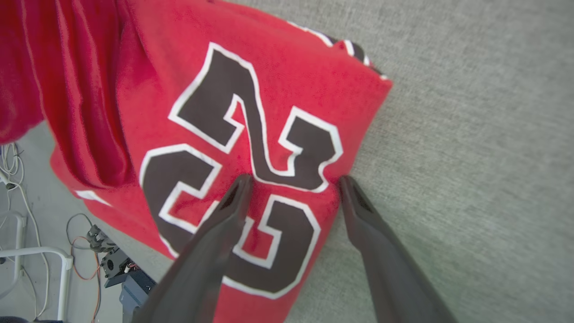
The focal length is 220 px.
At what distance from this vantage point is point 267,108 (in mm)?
89

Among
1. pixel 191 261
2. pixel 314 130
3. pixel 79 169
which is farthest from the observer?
pixel 79 169

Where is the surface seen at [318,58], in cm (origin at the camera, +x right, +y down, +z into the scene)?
(1.2, -3.7, 7.9)

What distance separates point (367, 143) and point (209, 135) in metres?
0.070

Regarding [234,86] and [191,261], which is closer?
[191,261]

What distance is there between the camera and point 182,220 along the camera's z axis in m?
0.093

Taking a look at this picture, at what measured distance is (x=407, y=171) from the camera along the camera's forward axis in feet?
0.292

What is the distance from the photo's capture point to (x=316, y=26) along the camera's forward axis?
98 millimetres

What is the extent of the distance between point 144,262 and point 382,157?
0.190m

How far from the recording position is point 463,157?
8.2 centimetres

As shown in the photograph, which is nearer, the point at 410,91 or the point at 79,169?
the point at 410,91

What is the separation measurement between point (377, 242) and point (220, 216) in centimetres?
5.3

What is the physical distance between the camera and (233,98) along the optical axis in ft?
0.325

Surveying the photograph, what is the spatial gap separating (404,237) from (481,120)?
0.177 feet

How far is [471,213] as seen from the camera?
82 millimetres

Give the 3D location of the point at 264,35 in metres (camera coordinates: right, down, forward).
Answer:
(-0.008, -0.050, 0.086)

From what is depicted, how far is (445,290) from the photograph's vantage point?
0.089 meters

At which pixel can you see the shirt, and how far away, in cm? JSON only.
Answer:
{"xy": [269, 80], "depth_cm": 8.7}
